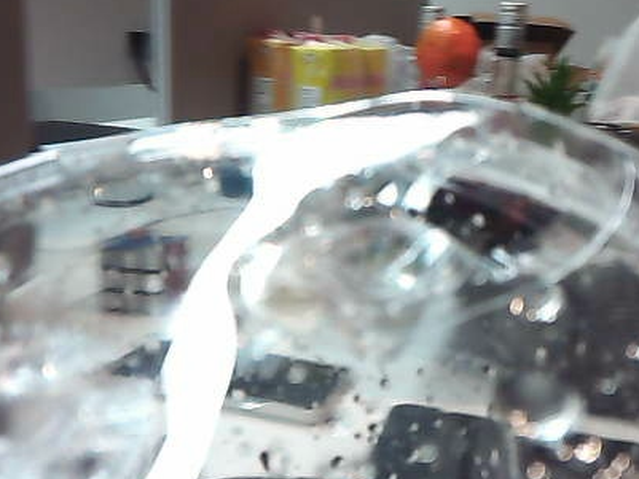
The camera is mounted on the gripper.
<question>Please report the distance between the lens and pixel (595, 16). Measure in centimetres. Roughly is fine.</question>
<answer>Roughly 164 centimetres from the viewpoint.</answer>
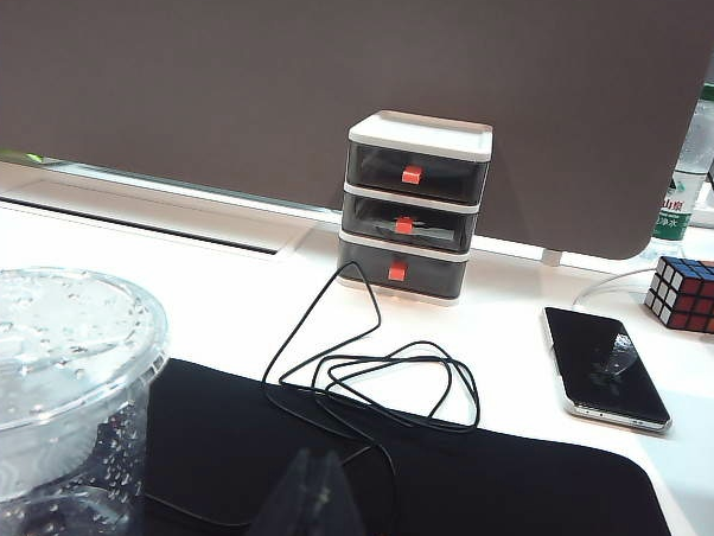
<question>Please report the distance between the lens and pixel (658, 350). Measure in centimetres. Roughly is fine.</question>
<answer>Roughly 50 centimetres from the viewpoint.</answer>
